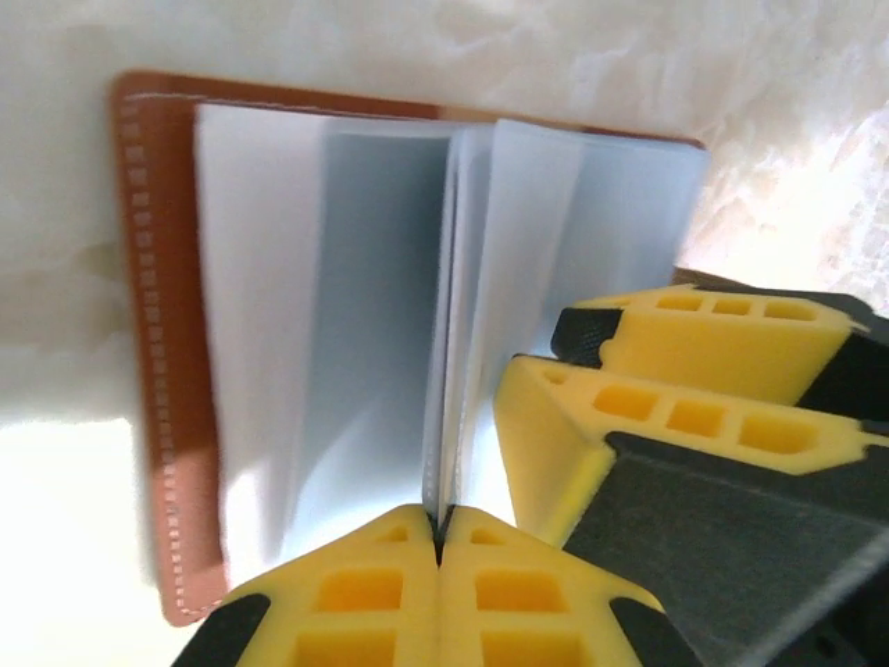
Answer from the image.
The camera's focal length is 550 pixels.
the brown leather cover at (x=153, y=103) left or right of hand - Left
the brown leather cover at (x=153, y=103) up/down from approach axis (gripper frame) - Up: 6.8 cm
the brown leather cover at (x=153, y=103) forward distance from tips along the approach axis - 1.9 cm
